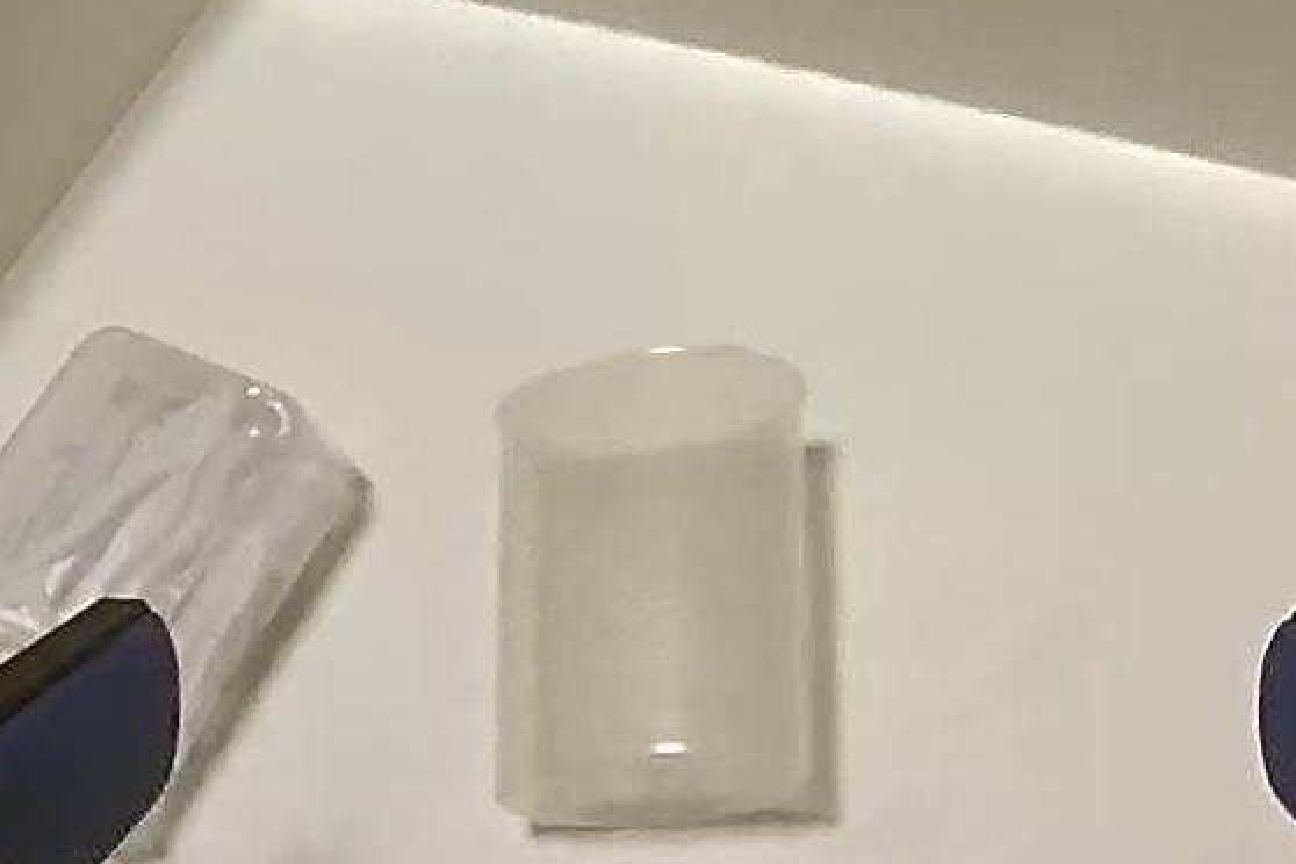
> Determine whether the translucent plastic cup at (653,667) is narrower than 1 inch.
Nope.
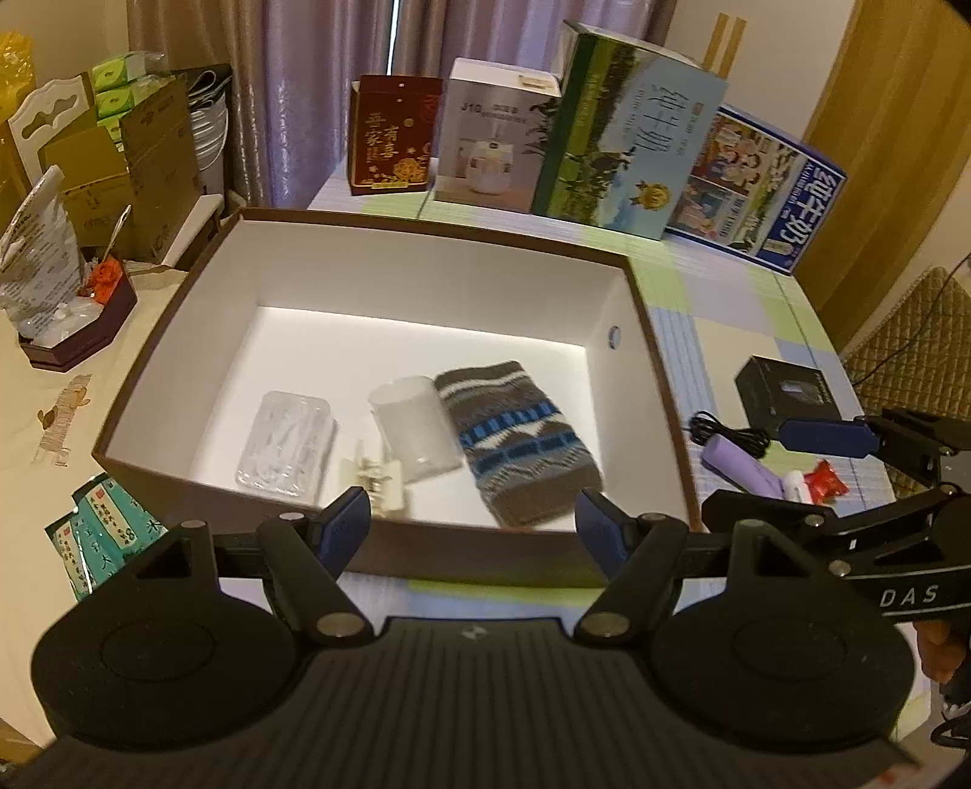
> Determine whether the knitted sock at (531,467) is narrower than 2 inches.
Nope.
